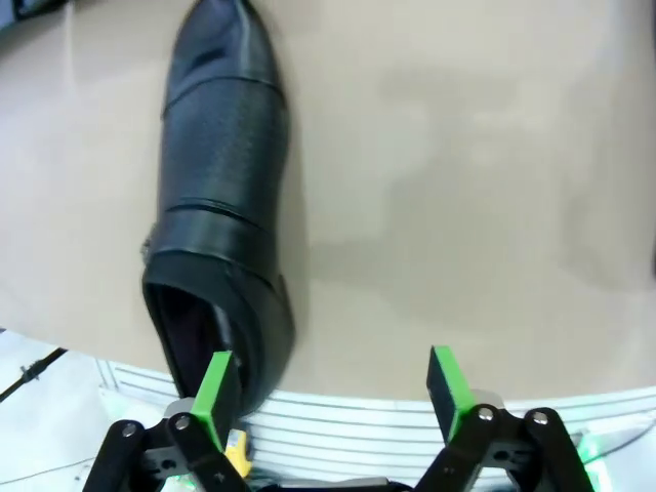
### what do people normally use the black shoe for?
wearing on a foot

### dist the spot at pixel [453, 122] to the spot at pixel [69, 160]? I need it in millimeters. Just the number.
317

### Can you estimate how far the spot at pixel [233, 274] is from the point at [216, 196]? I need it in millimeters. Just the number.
41

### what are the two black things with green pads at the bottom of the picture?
gripper fingers

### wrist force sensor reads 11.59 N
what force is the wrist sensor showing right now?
11.59 N

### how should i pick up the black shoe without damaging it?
hold it gently by the edge of the opening so you don't scratch or crease it.

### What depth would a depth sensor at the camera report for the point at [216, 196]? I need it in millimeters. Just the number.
182

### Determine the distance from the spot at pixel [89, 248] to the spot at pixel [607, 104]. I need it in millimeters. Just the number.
433

